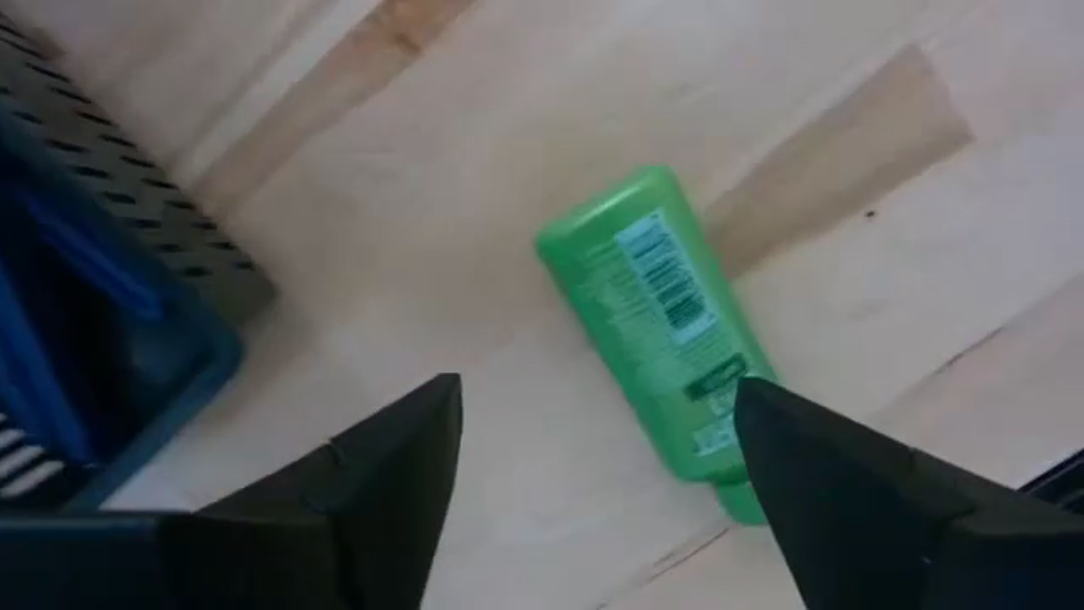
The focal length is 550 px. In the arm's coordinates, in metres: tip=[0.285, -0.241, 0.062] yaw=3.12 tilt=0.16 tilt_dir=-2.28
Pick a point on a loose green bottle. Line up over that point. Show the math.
Loose green bottle: at (664, 336)
Where the gripper would land: (565, 342)
Error right in the picture: about 0.020 m
Error up in the picture: about 0.007 m
Picture right, in the arm's axes = (cos(yaw), sin(yaw)) = (cos(3.12), sin(3.12)) = (-1.000, 0.022)
Picture up, in the arm's axes = (-sin(yaw), cos(yaw)) = (-0.022, -1.000)
Move = error right * picture right + error up * picture up = 0.020 * (-1.000, 0.022) + 0.007 * (-0.022, -1.000) = (-0.020, -0.007) m
New position = tip + move = (0.285, -0.241) + (-0.020, -0.007) = (0.265, -0.248) m
Distance to move = sqrt((-0.020)^2 + (-0.007)^2) = 0.021 m
Lined up already (within 0.02 m)? 0.021 >= 0.02, so no
